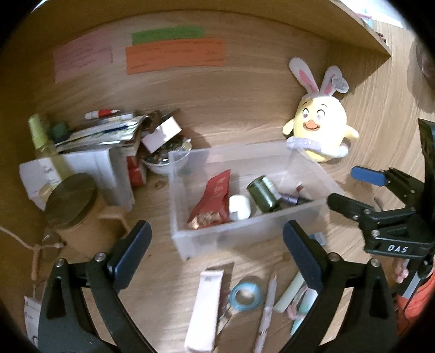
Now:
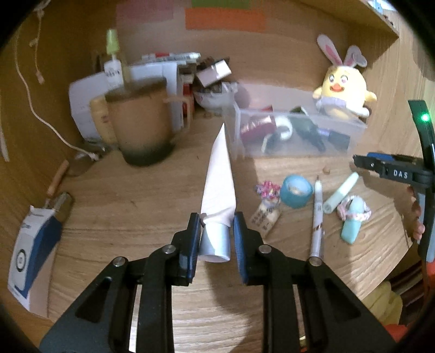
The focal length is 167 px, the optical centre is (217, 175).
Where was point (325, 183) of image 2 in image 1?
[283, 272]
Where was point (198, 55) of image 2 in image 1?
[137, 122]
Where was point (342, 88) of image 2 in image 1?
[318, 126]
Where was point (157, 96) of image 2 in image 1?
[90, 216]
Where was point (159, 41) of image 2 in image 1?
[101, 94]
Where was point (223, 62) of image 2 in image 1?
[170, 118]
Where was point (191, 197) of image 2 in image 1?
[148, 304]
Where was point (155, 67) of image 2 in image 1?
[88, 157]
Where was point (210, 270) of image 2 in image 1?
out of view
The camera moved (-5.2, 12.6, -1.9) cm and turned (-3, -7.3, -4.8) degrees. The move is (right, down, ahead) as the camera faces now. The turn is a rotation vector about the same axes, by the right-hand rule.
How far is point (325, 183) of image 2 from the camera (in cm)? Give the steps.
In image 1: (283, 272)
Lens distortion: too large to triangulate
Depth ≈ 20.7 cm
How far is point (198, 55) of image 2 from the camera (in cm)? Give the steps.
In image 1: (137, 122)
Lens distortion: too large to triangulate
Depth ≈ 26.0 cm
